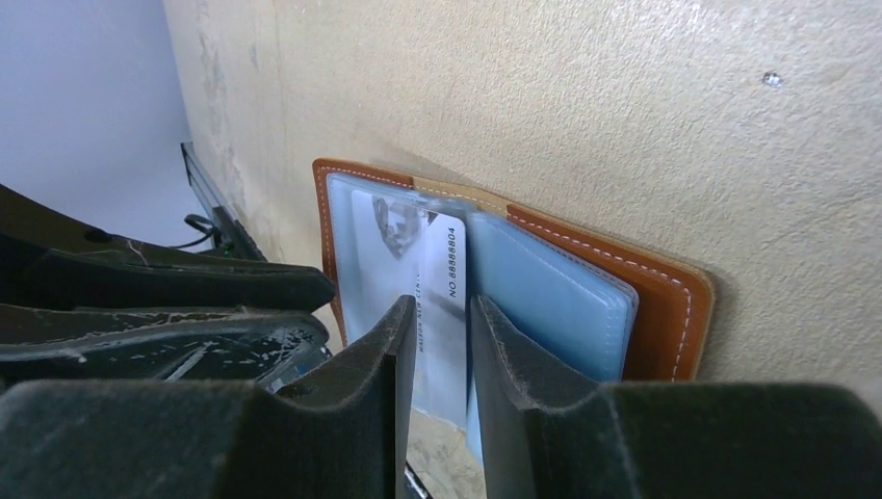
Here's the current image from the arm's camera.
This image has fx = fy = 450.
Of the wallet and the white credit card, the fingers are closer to the white credit card.
